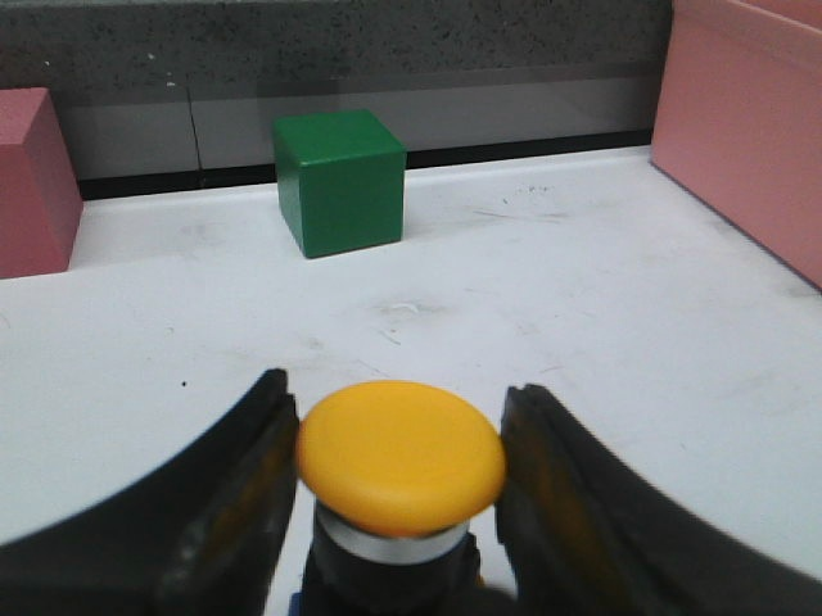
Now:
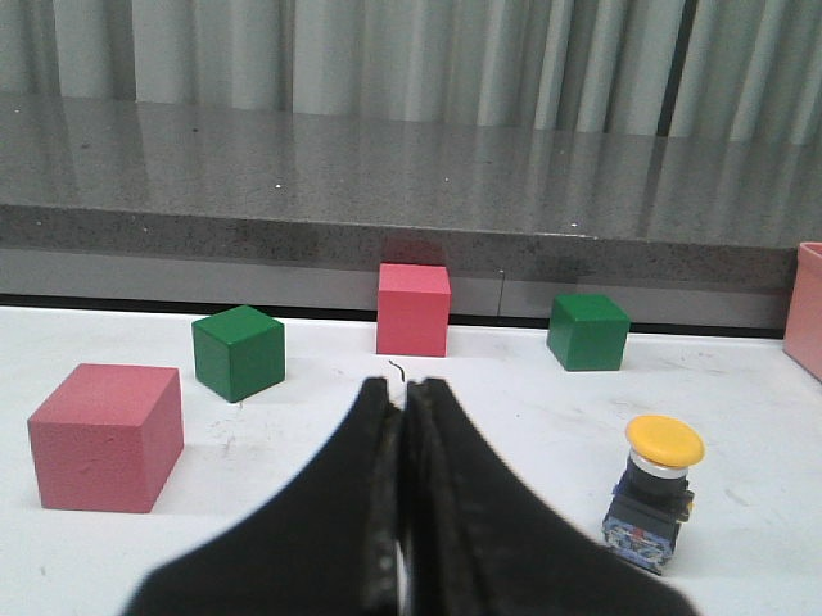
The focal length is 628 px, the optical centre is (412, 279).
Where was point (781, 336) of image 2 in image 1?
[647, 141]
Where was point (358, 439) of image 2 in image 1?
on the gripper
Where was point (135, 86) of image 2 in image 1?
out of view
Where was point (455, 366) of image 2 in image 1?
[82, 288]
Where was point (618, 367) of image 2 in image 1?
[398, 236]
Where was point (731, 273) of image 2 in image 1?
[572, 46]
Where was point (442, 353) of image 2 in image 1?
[58, 263]
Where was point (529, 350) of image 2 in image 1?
[247, 228]
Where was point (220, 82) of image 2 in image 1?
out of view
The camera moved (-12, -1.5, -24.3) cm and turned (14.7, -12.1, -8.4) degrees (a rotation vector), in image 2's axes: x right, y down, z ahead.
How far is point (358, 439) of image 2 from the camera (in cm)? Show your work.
In image 1: it moves with the camera, so can't triangulate
Estimated depth: about 9.5 cm
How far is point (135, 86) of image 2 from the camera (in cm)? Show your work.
In image 1: out of view, so can't triangulate
Estimated depth: about 114.6 cm
